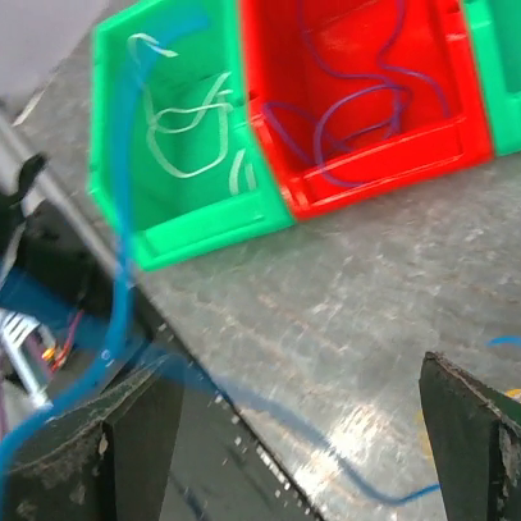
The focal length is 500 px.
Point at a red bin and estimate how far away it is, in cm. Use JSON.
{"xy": [314, 51], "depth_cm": 36.5}
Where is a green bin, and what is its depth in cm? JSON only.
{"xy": [205, 191], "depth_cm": 37.8}
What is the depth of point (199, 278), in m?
0.365
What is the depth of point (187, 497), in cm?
32.1
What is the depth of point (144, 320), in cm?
37.6
